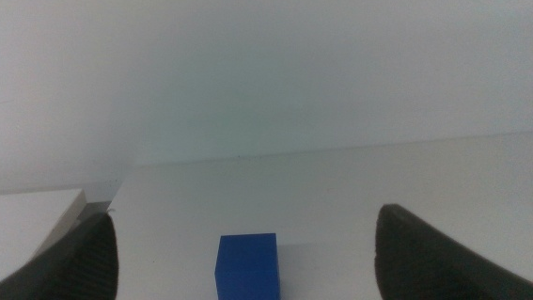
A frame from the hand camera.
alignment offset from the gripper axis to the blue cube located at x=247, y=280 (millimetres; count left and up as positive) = -9, -160
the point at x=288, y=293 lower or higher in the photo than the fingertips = lower
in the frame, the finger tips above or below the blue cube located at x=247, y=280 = above
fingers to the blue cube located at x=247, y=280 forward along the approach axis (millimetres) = 174
